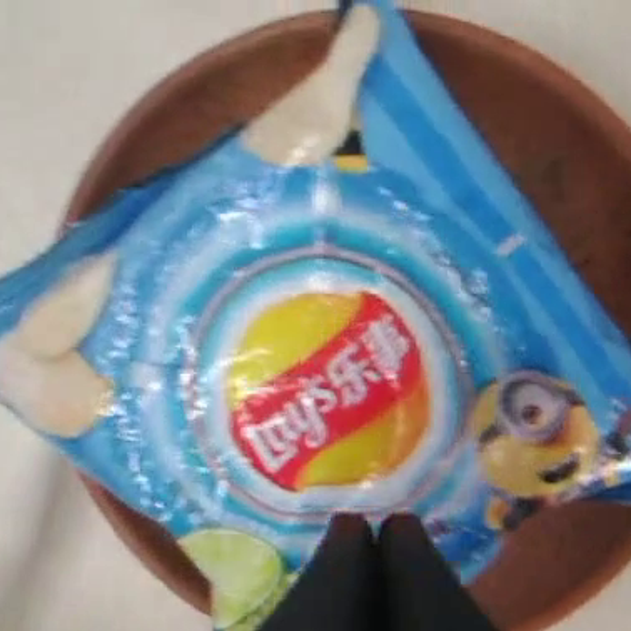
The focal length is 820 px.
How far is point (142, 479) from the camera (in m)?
0.167
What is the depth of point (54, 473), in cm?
21.3
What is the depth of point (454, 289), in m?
0.149
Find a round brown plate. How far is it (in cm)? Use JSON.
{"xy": [590, 176], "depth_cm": 18.6}
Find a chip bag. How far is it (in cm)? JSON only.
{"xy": [326, 318], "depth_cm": 15.4}
